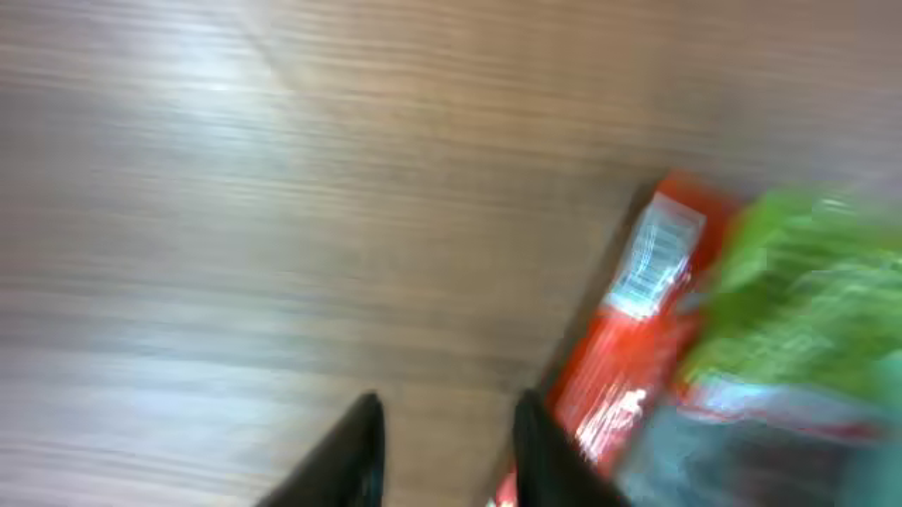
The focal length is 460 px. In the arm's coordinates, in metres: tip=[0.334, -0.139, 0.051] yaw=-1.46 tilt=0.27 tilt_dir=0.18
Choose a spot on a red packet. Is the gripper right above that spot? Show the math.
Red packet: pixel (636, 338)
Where the gripper would land: (452, 322)
Offset right in the picture: about 0.057 m
Offset up in the picture: about 0.000 m
Picture right, in the arm's axes = (cos(yaw), sin(yaw)) = (cos(-1.46), sin(-1.46)) = (0.111, -0.994)
Picture up, in the arm's axes = (-sin(yaw), cos(yaw)) = (0.994, 0.111)
Move = offset right * picture right + offset up * picture up = 0.057 * (0.111, -0.994) + 0.000 * (0.994, 0.111) = (0.006, -0.057) m
Goal = tip + move = (0.334, -0.139) + (0.006, -0.057) = (0.340, -0.196) m
Length of the move = sqrt(0.006^2 + (-0.057)^2) = 0.057 m
Lined up (within 0.02 m)? 0.057 >= 0.02, so no
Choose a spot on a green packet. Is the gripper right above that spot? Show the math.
Green packet: pixel (804, 295)
Where the gripper would land: (452, 322)
Offset right in the picture: about 0.095 m
Offset up in the picture: about 0.019 m
Picture right, in the arm's axes = (cos(yaw), sin(yaw)) = (cos(-1.46), sin(-1.46)) = (0.111, -0.994)
Picture up, in the arm's axes = (-sin(yaw), cos(yaw)) = (0.994, 0.111)
Move = offset right * picture right + offset up * picture up = 0.095 * (0.111, -0.994) + 0.019 * (0.994, 0.111) = (0.029, -0.092) m
Goal = tip + move = (0.334, -0.139) + (0.029, -0.092) = (0.363, -0.231) m
Length of the move = sqrt(0.029^2 + (-0.092)^2) = 0.096 m
Lined up (within 0.02 m)? 0.096 >= 0.02, so no
